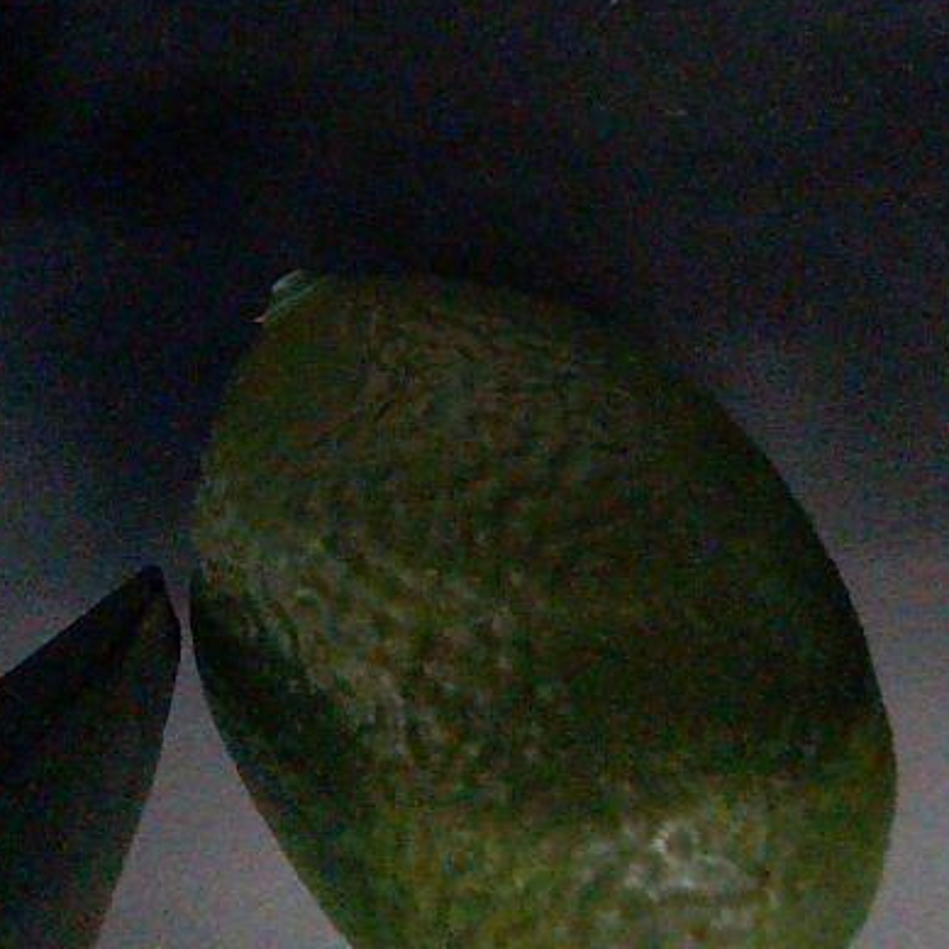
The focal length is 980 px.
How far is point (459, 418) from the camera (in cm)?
8.3
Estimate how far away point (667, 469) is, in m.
0.082
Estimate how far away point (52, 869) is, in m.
0.075
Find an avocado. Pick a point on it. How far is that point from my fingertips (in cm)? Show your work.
Where the fingertips would meet: at (550, 592), depth ≈ 10.0 cm
Avocado: at (535, 667), depth ≈ 7.4 cm
Forward = object depth − fingertip depth = 7.4 − 10.0 = -2.6 cm
Right of the fingertips ≈ -0.3 cm
Down from the fingertips ≈ 0.0 cm
Straight-line distance = √(forward² + right² + down²) = √((-2.6)² + (-0.3)² + 0.0²) = 2.6 cm
